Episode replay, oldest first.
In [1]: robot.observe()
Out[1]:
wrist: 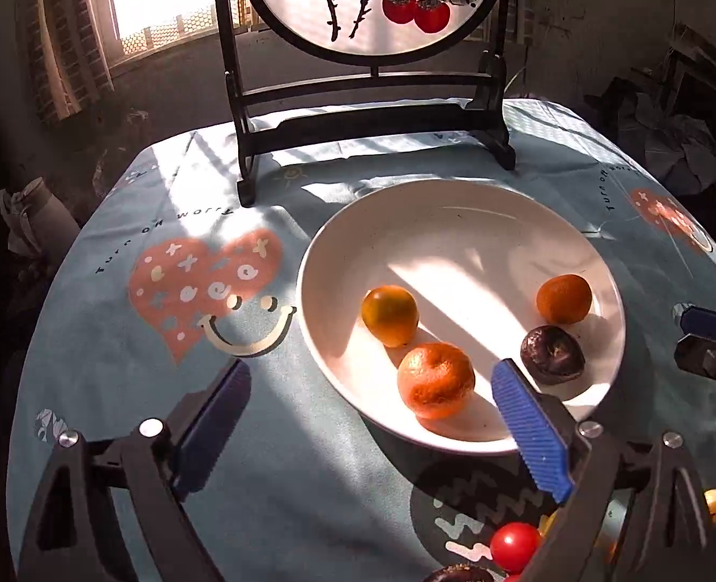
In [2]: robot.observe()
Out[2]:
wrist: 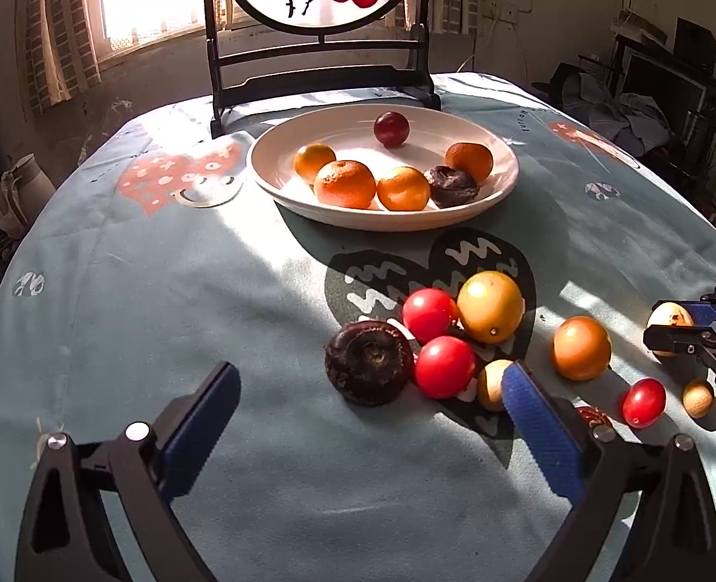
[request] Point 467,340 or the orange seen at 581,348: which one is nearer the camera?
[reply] The orange seen at 581,348.
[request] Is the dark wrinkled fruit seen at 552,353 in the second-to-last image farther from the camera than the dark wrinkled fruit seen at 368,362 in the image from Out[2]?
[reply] Yes.
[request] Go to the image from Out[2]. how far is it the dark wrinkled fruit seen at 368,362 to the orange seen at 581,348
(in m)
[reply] 0.112 meters.
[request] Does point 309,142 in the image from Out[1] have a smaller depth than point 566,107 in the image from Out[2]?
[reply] Yes.
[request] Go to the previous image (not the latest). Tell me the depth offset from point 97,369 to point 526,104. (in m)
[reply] 0.318 meters.
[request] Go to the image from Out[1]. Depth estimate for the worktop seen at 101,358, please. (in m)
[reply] 0.216 meters.
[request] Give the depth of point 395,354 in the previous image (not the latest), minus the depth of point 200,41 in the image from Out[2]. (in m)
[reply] -0.515 meters.
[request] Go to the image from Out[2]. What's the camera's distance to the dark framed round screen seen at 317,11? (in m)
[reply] 0.365 meters.
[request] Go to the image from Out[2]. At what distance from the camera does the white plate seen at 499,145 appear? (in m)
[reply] 0.297 meters.
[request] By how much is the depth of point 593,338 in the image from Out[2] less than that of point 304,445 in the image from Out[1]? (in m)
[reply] 0.049 meters.
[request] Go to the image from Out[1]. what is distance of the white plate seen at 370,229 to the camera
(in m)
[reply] 0.292 meters.
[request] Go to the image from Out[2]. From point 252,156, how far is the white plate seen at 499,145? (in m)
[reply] 0.248 meters.
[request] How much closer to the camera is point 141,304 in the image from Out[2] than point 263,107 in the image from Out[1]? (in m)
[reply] 0.666 meters.
